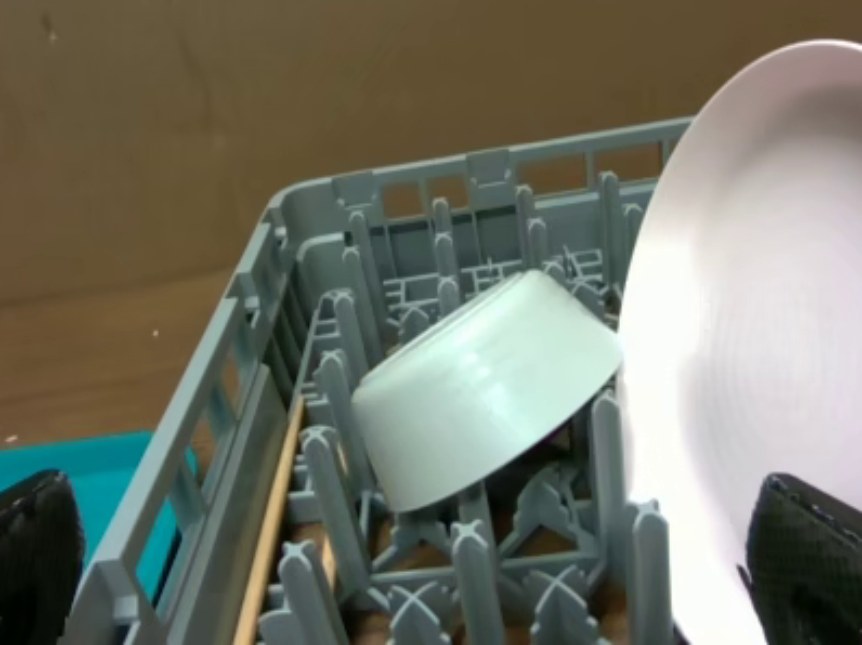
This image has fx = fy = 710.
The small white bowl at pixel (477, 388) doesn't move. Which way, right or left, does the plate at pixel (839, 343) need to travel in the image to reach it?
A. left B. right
A
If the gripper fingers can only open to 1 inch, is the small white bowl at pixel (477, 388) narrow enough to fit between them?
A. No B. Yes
A
